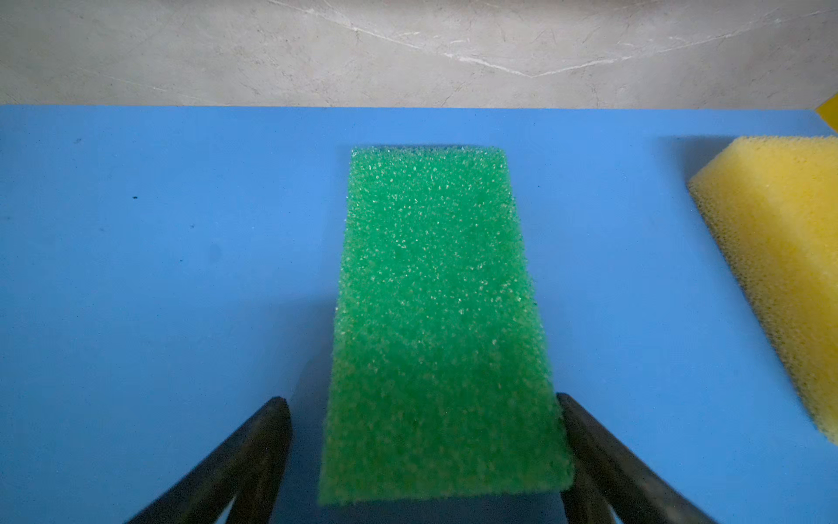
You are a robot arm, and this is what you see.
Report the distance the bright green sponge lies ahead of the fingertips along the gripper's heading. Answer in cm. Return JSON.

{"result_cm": 1.2}

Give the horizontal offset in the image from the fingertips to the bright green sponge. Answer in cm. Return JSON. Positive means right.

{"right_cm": 0.5}

